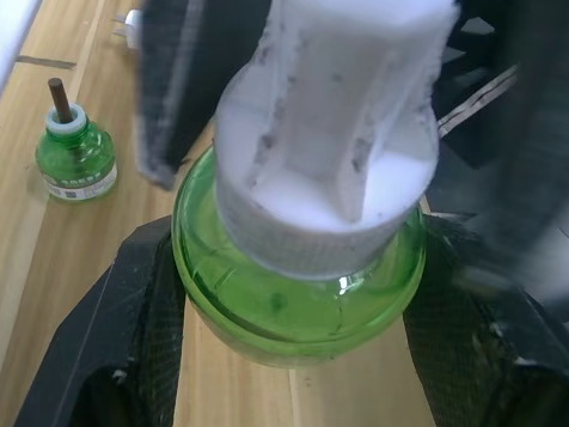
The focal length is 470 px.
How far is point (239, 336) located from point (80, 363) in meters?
0.022

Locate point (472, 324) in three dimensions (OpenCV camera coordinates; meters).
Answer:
(0.026, 0.015, 0.067)

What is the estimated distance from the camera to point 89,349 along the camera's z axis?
0.197ft

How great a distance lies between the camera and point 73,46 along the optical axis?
14.52 inches

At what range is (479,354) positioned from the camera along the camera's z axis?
0.066m

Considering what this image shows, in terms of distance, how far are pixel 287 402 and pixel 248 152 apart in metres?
0.207

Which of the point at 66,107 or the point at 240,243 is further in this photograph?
the point at 66,107

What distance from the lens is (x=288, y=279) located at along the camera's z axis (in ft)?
0.222

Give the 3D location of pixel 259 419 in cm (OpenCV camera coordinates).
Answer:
(-1.2, 9.8, 23.1)

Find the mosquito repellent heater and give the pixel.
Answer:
[133,24]

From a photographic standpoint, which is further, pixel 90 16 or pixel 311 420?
pixel 90 16

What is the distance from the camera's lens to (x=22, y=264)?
0.259 metres

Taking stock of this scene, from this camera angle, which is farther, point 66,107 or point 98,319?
point 66,107

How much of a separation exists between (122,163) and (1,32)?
15.3 centimetres

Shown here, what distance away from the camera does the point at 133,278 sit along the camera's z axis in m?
0.068

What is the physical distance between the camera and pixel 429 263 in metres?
0.078

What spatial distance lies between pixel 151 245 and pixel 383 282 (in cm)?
3.6

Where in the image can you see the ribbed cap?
[358, 58]

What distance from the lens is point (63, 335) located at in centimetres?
6.3
